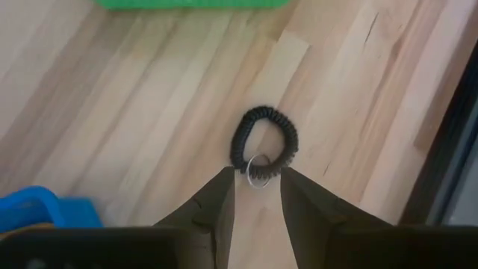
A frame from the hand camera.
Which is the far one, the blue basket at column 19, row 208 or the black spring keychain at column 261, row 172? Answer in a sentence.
Of the blue basket at column 19, row 208 and the black spring keychain at column 261, row 172, the one sitting further away is the black spring keychain.
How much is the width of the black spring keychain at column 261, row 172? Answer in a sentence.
For the black spring keychain at column 261, row 172, the width is 4.5 cm.
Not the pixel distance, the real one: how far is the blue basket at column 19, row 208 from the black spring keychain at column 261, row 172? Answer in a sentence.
The black spring keychain at column 261, row 172 lies at a distance from the blue basket at column 19, row 208 of about 13.1 cm.
